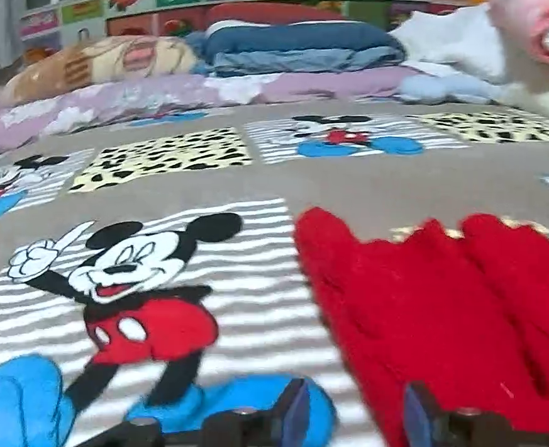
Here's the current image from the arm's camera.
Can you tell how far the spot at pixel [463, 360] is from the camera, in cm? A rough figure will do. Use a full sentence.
The camera is separated from the spot at pixel [463, 360] by 20 cm.
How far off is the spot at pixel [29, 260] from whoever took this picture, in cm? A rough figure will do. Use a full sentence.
The spot at pixel [29, 260] appears at a camera distance of 42 cm.
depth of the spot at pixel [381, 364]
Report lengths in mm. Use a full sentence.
Seen from the camera, the spot at pixel [381, 364] lies at a depth of 212 mm.
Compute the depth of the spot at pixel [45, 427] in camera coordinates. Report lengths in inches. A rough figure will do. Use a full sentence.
Seen from the camera, the spot at pixel [45, 427] lies at a depth of 8 in.
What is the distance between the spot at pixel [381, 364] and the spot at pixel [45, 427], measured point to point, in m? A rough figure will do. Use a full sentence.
The vector from the spot at pixel [381, 364] to the spot at pixel [45, 427] has a length of 0.18 m.
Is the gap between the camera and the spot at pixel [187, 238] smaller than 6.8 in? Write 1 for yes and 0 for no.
0
